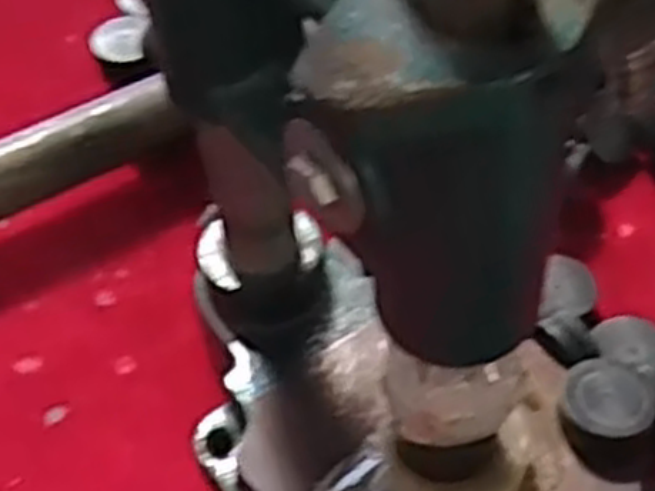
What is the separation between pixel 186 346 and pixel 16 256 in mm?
92

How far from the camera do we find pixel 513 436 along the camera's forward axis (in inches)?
13.78

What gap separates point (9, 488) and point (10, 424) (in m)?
0.03

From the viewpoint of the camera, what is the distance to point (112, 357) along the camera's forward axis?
432 millimetres

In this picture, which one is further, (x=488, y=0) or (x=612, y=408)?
(x=612, y=408)

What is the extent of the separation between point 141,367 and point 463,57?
0.25 m

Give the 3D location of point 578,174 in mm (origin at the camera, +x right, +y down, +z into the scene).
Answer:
(105, -30, 449)

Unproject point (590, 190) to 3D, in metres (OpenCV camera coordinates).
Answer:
(0.112, -0.024, 0.459)

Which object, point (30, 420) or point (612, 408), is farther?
point (30, 420)

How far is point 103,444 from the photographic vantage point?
0.41 metres

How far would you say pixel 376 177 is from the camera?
24.3 centimetres

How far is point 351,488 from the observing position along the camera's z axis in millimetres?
349

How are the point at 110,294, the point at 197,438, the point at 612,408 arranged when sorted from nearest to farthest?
1. the point at 612,408
2. the point at 197,438
3. the point at 110,294

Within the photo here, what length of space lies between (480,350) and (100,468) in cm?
18.2

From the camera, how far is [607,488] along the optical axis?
35.4 centimetres

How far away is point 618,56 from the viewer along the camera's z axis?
0.30m

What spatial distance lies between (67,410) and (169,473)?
4.9cm

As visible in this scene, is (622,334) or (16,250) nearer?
(622,334)

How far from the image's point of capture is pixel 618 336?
41.8 cm

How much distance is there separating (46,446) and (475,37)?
26.5cm

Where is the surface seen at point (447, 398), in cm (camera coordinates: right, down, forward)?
(3.3, 4.3, 30.0)

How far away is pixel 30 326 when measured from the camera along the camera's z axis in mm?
445

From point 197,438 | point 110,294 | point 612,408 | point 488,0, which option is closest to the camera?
point 488,0
